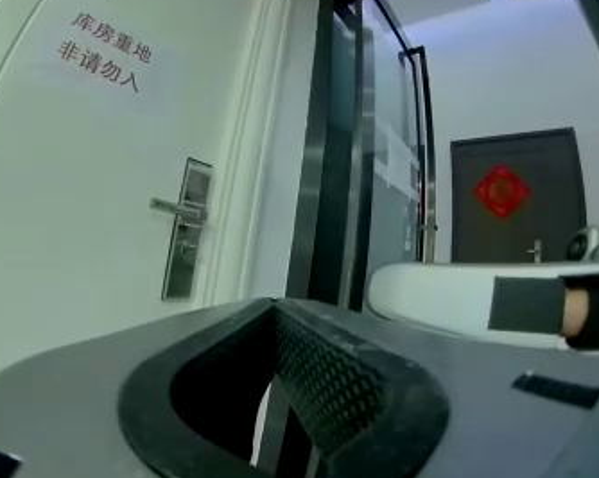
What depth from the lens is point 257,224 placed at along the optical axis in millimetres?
666

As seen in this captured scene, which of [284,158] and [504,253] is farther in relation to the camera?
[504,253]

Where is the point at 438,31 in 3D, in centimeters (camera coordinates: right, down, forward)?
(218.4, -291.7, 305.5)

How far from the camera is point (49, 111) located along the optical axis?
30.9 cm

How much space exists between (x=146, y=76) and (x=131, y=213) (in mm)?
294

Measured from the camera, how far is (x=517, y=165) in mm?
2569

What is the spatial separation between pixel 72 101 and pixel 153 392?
0.533m

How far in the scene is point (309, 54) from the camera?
840 mm

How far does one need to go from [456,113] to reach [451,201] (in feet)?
3.707

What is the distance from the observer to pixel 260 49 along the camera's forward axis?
2.120 feet

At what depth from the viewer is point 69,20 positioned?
282 millimetres

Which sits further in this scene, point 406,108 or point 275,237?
point 406,108

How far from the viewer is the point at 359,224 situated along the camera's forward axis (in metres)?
0.761

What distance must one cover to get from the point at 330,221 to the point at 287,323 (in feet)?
2.386

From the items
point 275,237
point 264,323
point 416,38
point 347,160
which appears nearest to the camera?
point 264,323

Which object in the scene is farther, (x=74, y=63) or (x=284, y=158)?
(x=284, y=158)

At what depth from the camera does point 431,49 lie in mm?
3108

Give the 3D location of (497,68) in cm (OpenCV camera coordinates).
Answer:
(264.5, -200.1, 266.1)

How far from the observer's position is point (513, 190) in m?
2.590

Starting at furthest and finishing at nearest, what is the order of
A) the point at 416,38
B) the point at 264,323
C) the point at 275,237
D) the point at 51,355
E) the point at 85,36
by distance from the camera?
the point at 416,38 > the point at 275,237 > the point at 85,36 > the point at 264,323 > the point at 51,355

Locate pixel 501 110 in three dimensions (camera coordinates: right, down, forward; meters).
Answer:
(2.493, -1.399, 2.664)

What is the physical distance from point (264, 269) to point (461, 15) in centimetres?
466.3

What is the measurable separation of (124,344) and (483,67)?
4.265 metres
